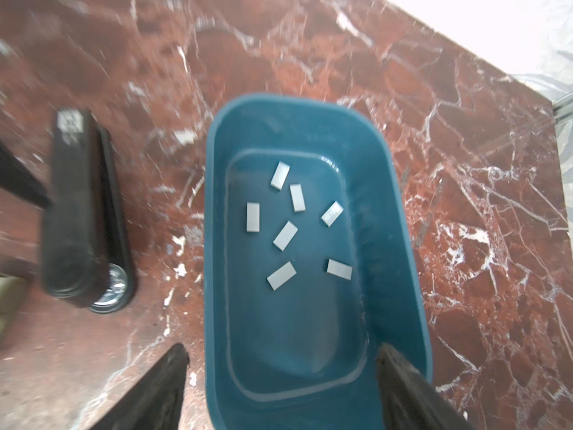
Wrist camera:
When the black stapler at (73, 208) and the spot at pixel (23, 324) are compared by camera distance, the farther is the spot at pixel (23, 324).
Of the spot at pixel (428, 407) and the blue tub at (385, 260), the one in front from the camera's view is the spot at pixel (428, 407).
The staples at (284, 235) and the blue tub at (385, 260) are 3.8 inches apart.
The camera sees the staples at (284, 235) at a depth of 9.3 inches.
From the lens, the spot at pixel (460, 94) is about 15.9 inches away.
